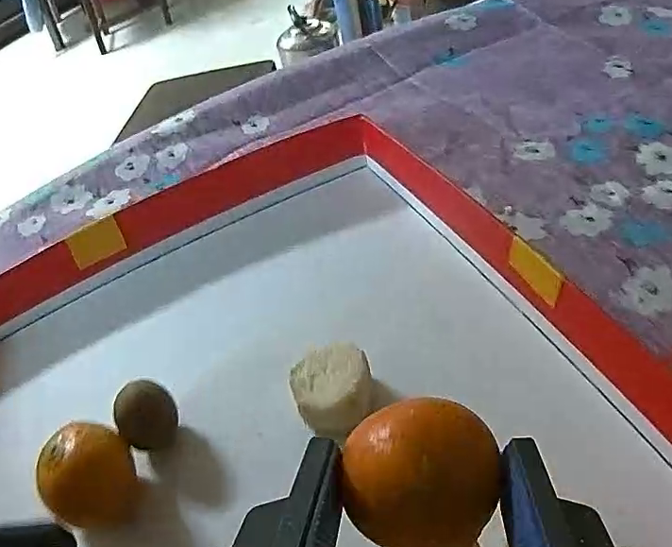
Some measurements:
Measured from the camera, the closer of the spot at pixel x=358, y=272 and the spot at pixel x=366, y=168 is the spot at pixel x=358, y=272.
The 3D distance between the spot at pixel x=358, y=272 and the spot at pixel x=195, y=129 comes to 16.4 cm.
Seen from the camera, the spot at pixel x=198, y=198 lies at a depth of 25.4 cm.
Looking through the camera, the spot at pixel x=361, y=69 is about 34.2 cm away.
